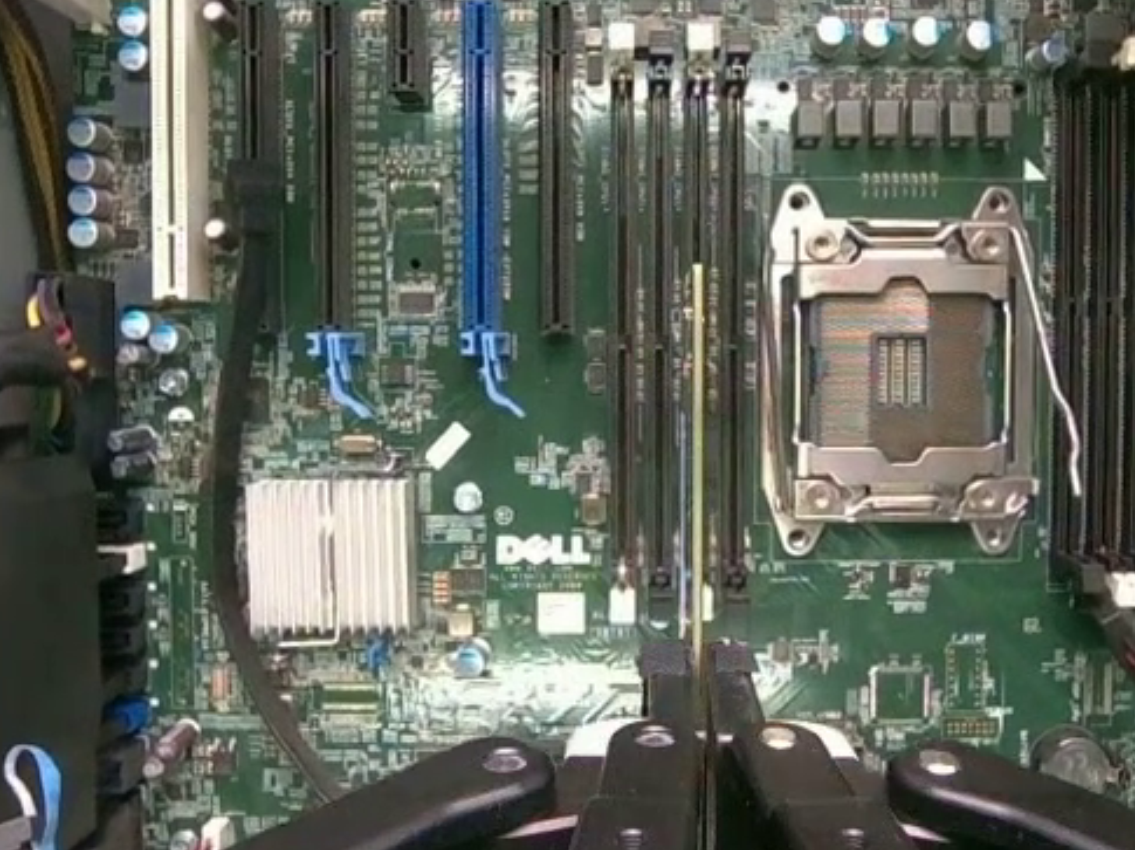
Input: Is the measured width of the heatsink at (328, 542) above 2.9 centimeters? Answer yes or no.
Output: yes
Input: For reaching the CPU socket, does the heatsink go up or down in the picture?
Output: up
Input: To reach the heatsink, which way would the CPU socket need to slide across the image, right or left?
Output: left
